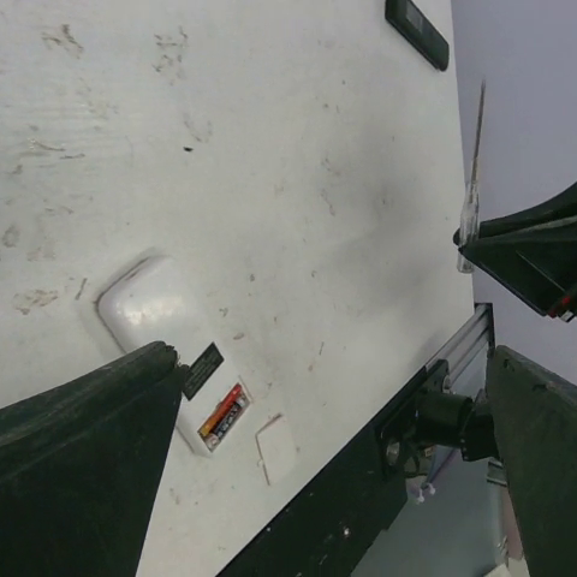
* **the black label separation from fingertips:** 0.203 m
